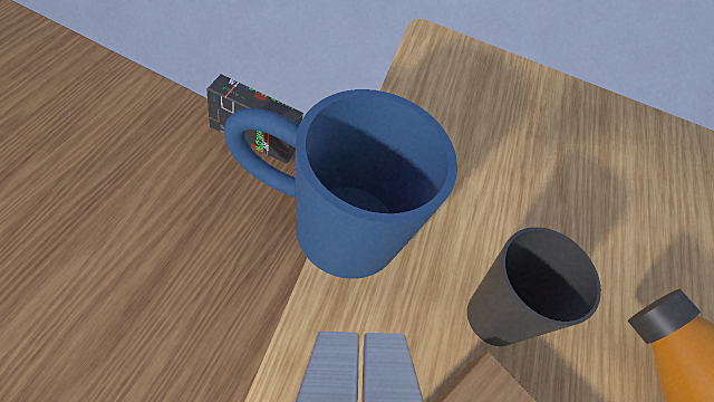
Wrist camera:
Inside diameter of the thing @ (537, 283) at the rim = 1.7 inches
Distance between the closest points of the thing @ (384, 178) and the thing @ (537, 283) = 1.3 inches
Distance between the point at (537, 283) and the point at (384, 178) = 3.8 inches
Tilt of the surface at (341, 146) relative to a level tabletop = 85 degrees
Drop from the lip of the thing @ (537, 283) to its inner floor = 2.1 inches
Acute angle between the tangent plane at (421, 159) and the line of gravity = 5 degrees
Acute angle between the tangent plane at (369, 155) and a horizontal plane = 85 degrees
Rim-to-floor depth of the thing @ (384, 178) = 2.7 inches
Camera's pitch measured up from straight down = 34 degrees
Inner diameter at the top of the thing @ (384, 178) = 2.5 inches
